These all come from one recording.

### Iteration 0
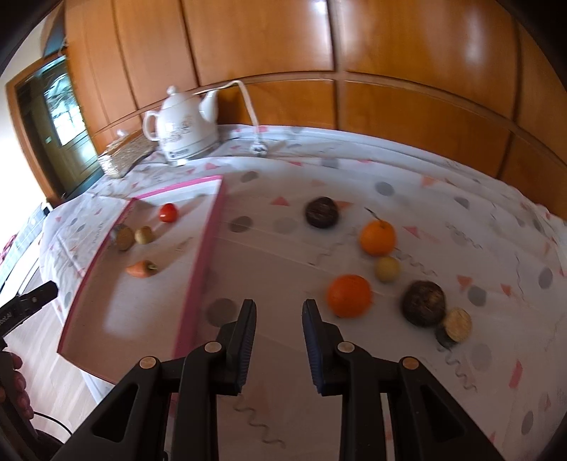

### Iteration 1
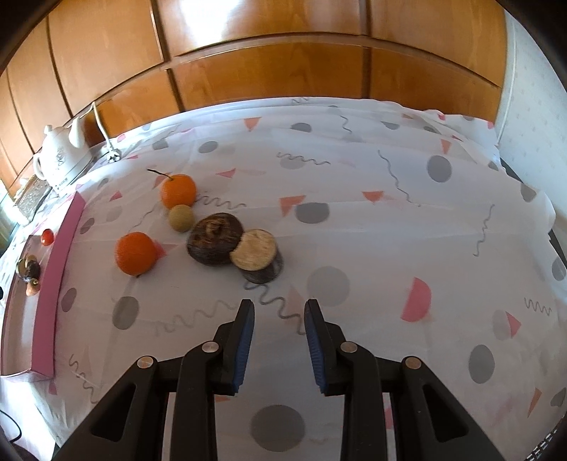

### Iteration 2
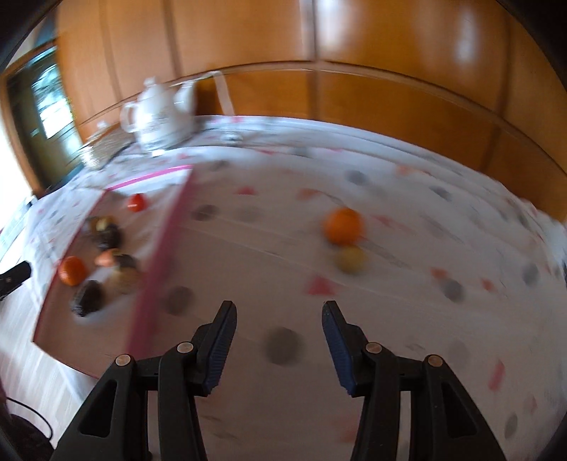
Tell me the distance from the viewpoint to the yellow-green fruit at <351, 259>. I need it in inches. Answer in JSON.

{"answer_in": 7.4}

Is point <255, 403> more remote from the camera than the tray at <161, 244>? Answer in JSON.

{"answer": false}

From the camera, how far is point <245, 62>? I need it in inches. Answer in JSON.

{"answer_in": 13.3}

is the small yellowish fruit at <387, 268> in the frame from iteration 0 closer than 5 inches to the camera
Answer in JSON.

{"answer": false}

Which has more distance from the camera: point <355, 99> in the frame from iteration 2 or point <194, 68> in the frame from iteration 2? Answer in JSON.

{"answer": "point <194, 68> in the frame from iteration 2"}

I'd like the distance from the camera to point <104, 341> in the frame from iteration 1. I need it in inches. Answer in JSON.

{"answer_in": 4.9}

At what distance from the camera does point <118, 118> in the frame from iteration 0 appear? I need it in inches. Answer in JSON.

{"answer_in": 26.4}

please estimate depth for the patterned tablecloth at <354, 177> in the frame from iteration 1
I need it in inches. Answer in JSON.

{"answer_in": 8.6}

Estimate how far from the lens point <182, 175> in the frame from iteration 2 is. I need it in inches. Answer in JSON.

{"answer_in": 11.6}

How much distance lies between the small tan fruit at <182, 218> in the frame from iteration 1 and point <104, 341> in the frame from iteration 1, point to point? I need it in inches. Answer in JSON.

{"answer_in": 5.2}

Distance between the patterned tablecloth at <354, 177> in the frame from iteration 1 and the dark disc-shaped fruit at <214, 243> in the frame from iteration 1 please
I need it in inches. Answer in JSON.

{"answer_in": 6.4}

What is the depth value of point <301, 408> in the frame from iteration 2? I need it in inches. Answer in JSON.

{"answer_in": 4.8}

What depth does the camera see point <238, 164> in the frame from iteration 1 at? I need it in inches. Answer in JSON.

{"answer_in": 9.9}

